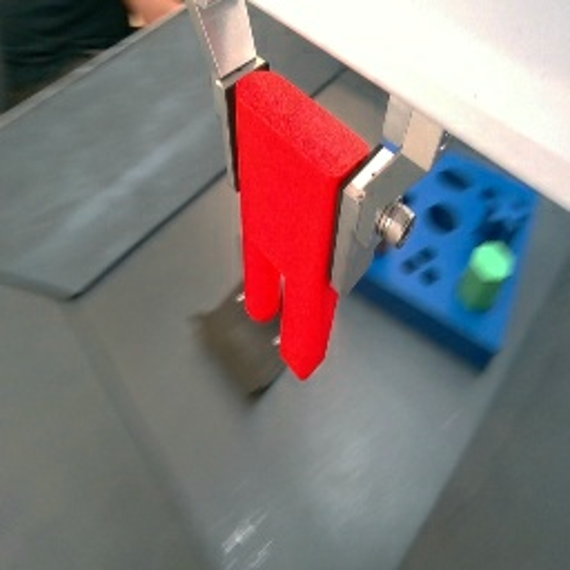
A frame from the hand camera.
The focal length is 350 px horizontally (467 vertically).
What's nearer the camera in this picture, the spot at (101, 506) or the spot at (437, 335)?
The spot at (101, 506)

Kindly provide the distance between the spot at (484, 348) and the spot at (274, 163).
15.2 inches

Range to the spot at (484, 348)?
16.0 inches

how far apart the spot at (74, 114) and the spot at (350, 217)
22.5 inches

